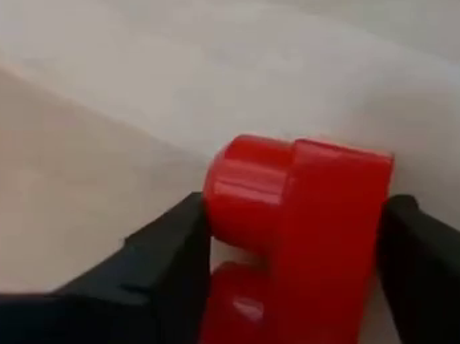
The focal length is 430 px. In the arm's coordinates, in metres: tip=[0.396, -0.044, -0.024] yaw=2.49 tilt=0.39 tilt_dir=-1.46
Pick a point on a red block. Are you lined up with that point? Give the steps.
Red block: pixel (289, 242)
Going straight down, the gripper lands at: (299, 207)
Offset right in the picture: about 0.004 m
Offset up in the picture: about 0.000 m
Picture right, in the arm's axes = (cos(yaw), sin(yaw)) = (cos(2.49), sin(2.49)) = (-0.795, 0.606)
Picture up, in the arm's axes = (-sin(yaw), cos(yaw)) = (-0.606, -0.795)
Move = offset right * picture right + offset up * picture up = 0.004 * (-0.795, 0.606) + 0.000 * (-0.606, -0.795) = (-0.003, 0.002) m
New position = tip + move = (0.396, -0.044) + (-0.003, 0.002) = (0.393, -0.042) m
Length of the move = sqrt((-0.003)^2 + 0.002^2) = 0.004 m
Lined up (within 0.02 m)? 0.004 < 0.02, so yes
